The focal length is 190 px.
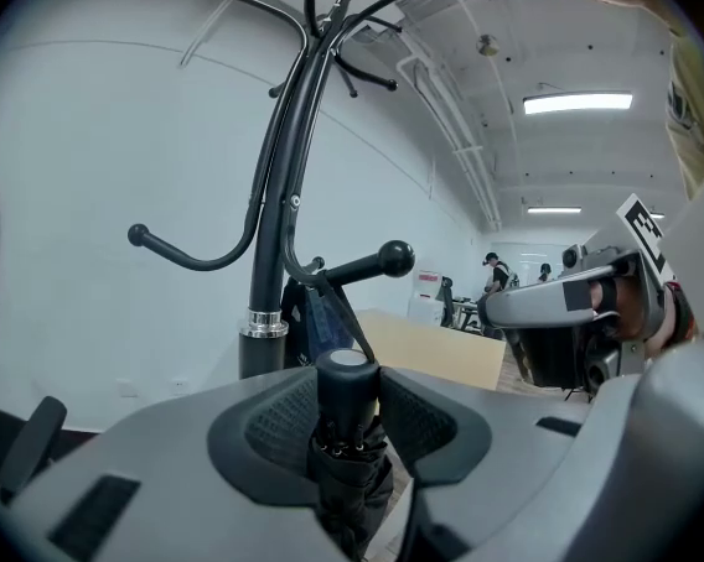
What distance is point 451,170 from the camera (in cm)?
319.9

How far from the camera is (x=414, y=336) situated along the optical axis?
41.07 inches

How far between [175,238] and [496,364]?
1.591 m

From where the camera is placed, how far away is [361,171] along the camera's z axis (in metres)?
1.512

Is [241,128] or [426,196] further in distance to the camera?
[426,196]

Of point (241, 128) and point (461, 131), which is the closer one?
point (241, 128)

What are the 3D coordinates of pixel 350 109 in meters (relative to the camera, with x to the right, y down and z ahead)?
(-0.010, -1.548, 1.327)

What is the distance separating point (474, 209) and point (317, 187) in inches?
209.53

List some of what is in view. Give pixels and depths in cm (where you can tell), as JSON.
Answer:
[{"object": "dark strap", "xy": [348, 323]}, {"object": "folded black umbrella", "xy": [346, 458]}, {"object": "coat stand", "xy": [283, 209], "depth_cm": 17.7}]

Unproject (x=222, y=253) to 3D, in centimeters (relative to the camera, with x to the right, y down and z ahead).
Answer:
(-68.6, -14.7, 86.7)

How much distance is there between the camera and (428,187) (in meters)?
2.436

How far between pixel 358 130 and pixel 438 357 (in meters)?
1.872

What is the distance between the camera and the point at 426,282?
7.235 ft

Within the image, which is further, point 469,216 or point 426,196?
point 469,216

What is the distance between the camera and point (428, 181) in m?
2.433

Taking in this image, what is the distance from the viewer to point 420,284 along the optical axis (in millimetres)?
2253

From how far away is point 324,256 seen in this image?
134.5 centimetres

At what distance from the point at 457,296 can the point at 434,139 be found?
10.775 feet
